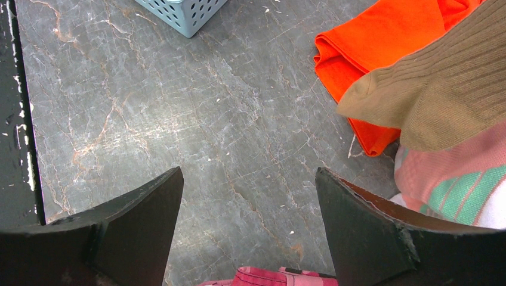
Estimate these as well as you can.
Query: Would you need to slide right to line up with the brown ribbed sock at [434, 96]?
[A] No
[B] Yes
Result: B
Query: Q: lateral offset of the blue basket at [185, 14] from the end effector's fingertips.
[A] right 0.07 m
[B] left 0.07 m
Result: B
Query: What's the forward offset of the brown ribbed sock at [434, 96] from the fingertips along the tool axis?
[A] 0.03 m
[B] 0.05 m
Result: B
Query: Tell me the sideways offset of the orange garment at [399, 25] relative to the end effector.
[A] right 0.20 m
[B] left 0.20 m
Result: A
